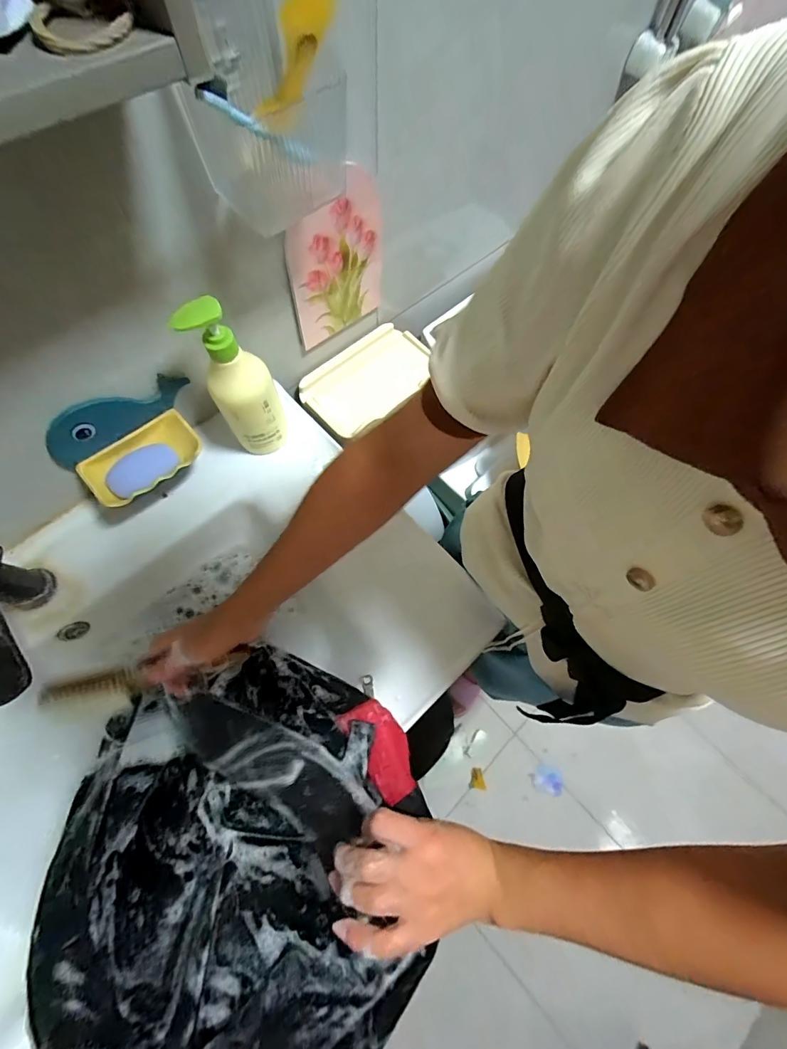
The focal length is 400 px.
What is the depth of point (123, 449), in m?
0.419
